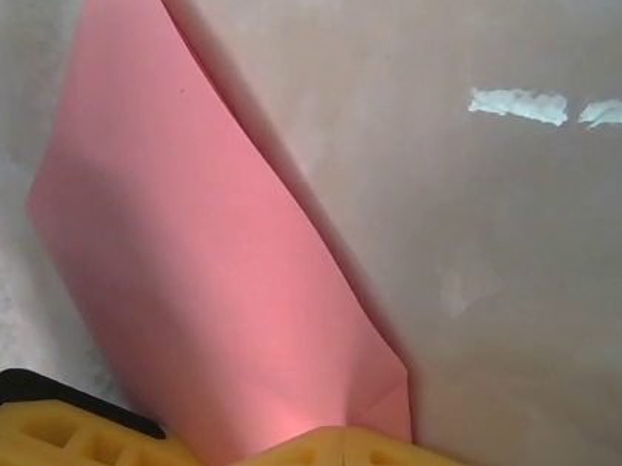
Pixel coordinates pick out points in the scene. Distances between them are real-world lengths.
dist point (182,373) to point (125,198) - 4.0 cm
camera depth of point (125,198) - 12.8 cm
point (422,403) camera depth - 8.0 cm
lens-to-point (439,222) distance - 7.2 cm
